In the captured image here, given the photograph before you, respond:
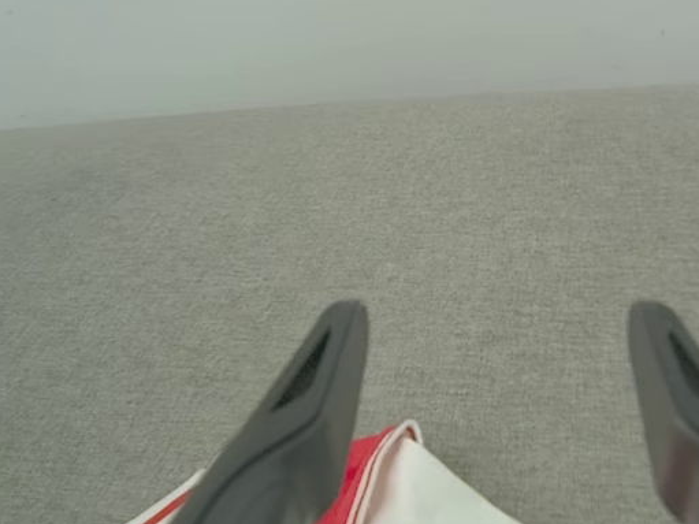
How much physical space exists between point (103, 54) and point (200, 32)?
0.12 metres

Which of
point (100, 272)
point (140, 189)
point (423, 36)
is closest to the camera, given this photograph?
point (100, 272)

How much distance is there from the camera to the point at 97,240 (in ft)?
1.31

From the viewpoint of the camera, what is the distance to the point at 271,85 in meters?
0.68

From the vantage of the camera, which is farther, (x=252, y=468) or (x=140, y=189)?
(x=140, y=189)

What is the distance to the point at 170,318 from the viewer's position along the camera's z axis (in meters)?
0.33

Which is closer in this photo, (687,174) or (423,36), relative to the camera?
(687,174)

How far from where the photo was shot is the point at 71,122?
2.616ft

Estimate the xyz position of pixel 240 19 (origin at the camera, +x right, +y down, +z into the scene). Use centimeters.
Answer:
(-9.6, -22.0, 64.6)

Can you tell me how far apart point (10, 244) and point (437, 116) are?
0.26m

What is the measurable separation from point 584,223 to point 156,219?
0.773 feet

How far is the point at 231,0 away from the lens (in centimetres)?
63.6

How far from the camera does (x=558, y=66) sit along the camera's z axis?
0.57 meters

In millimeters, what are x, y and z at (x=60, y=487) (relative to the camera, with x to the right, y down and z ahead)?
(-106, 85, 272)

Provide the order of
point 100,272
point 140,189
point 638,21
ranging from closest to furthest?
point 100,272 → point 140,189 → point 638,21

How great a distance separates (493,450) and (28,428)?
0.19 m

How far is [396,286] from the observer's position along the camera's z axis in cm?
30.0

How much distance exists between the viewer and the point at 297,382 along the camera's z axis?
94 mm

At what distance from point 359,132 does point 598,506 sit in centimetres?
29.5

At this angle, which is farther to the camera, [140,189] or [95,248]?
[140,189]

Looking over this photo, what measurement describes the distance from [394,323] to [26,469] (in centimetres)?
15.3

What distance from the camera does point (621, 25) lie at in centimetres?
52.9

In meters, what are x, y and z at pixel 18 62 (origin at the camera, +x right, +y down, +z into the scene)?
(-0.333, -0.205, 0.766)
